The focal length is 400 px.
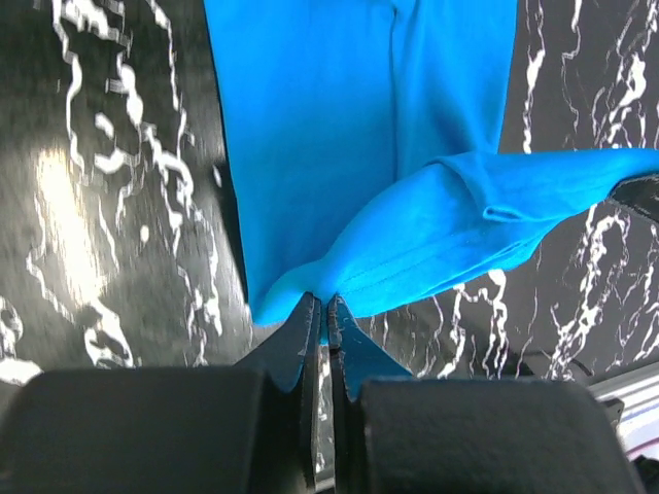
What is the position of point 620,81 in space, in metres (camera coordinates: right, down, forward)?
(0.262, -0.153, 0.360)

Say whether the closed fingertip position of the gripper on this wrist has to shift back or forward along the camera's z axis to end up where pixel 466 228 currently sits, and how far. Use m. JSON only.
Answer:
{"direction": "forward", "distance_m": 0.047}

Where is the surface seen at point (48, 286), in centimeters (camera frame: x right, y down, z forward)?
(-17.6, 2.2, 24.8)

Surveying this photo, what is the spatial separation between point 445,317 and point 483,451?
364mm

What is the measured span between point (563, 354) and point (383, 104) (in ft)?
1.248

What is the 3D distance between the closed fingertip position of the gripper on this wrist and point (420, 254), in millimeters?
59

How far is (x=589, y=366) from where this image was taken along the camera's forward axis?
19.71 inches

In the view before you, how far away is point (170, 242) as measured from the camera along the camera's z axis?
10.45 inches

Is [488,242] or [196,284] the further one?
[196,284]

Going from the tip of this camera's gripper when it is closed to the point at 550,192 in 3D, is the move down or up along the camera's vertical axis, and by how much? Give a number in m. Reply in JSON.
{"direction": "up", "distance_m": 0.049}

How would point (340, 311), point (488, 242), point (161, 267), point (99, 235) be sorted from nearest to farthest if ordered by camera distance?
point (340, 311) < point (488, 242) < point (99, 235) < point (161, 267)

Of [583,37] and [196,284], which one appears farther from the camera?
[583,37]

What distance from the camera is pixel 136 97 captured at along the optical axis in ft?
0.757

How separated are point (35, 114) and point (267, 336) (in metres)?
0.210

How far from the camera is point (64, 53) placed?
0.696 feet

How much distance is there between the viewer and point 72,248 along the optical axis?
24.5 cm

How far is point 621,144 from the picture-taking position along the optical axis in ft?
1.270

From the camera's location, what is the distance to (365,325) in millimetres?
107

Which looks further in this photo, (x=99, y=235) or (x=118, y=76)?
(x=99, y=235)

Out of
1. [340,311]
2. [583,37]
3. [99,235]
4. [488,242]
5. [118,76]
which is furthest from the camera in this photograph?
[583,37]

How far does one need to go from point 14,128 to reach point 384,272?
0.699ft

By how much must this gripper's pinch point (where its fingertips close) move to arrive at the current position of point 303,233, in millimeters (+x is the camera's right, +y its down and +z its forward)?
(-18, -32, 136)

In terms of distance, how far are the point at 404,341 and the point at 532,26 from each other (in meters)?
0.280

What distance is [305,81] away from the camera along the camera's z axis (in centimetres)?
25.5

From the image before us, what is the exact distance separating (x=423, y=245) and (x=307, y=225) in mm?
116

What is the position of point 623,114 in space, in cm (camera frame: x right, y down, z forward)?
(27.6, -12.9, 37.5)

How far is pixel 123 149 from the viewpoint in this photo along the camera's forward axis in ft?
0.778
